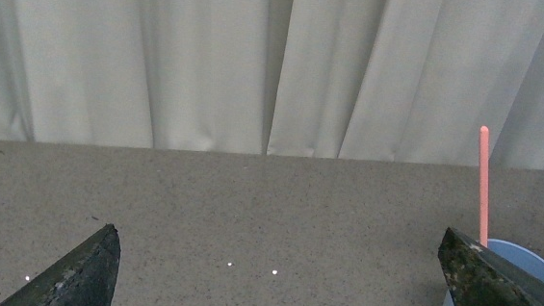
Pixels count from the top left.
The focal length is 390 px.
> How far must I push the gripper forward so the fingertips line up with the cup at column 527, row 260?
7.2 inches
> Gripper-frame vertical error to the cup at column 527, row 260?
7.1 inches down
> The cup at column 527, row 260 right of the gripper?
Yes
